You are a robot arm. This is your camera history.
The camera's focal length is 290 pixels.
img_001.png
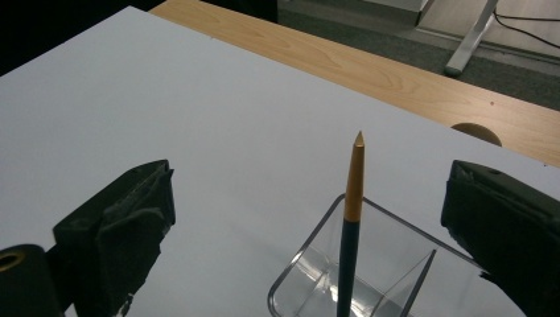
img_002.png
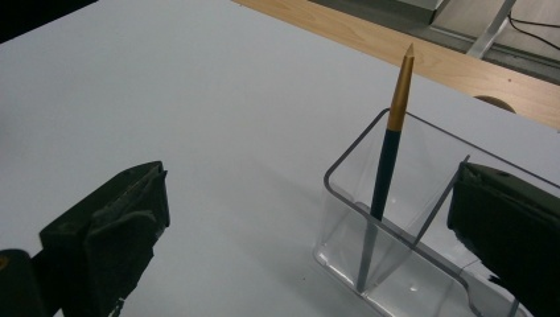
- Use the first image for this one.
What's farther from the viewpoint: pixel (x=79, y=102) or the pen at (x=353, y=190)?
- pixel (x=79, y=102)
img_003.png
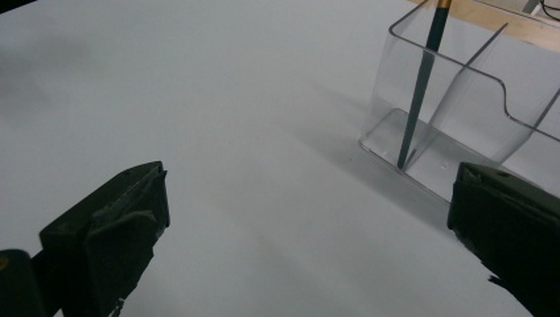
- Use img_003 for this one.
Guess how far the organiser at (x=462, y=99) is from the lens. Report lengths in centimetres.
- 15.0 cm
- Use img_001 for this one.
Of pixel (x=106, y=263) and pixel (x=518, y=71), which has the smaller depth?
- pixel (x=106, y=263)
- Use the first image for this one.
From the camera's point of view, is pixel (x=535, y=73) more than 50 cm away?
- yes
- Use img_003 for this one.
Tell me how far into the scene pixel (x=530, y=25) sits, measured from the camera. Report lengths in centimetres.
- 35.2 cm
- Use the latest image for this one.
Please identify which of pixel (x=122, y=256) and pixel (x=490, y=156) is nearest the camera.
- pixel (x=122, y=256)
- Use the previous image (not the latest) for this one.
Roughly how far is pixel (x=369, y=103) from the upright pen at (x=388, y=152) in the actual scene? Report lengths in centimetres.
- 15.8 cm
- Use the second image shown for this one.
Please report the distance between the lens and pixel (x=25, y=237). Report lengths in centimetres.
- 22.3 cm
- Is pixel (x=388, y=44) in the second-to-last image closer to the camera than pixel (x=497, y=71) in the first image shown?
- yes
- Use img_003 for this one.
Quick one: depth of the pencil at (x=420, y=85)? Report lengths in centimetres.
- 16.2 cm
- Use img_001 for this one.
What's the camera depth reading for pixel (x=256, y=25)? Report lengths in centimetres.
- 45.0 cm
